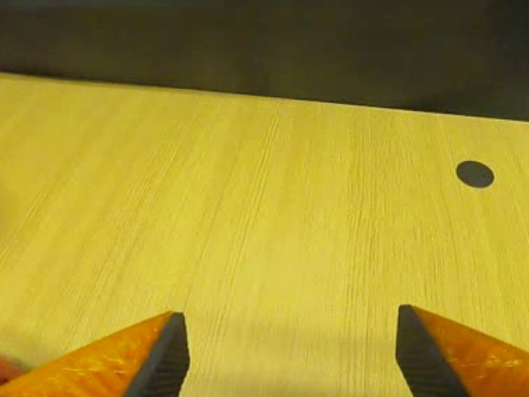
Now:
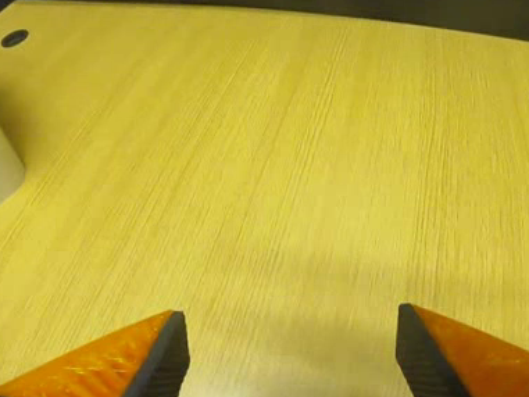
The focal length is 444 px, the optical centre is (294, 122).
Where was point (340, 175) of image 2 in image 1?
[275, 253]
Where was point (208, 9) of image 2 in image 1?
[147, 85]
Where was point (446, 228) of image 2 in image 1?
[375, 298]
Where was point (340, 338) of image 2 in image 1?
[285, 394]
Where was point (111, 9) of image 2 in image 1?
[54, 82]
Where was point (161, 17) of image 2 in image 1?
[102, 93]
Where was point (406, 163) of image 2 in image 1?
[336, 239]
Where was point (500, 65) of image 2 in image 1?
[425, 141]
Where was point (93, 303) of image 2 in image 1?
hidden
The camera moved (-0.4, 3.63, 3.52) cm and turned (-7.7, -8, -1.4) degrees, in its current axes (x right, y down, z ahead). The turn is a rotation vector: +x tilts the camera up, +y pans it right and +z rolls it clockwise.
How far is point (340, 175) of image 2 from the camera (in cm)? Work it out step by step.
Match in image 1: (275, 253)
Lens distortion: too large to triangulate
Depth ≈ 43.0 cm
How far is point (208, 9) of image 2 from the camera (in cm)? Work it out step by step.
Match in image 1: (147, 85)
Lens distortion: too large to triangulate
Depth ≈ 67.2 cm
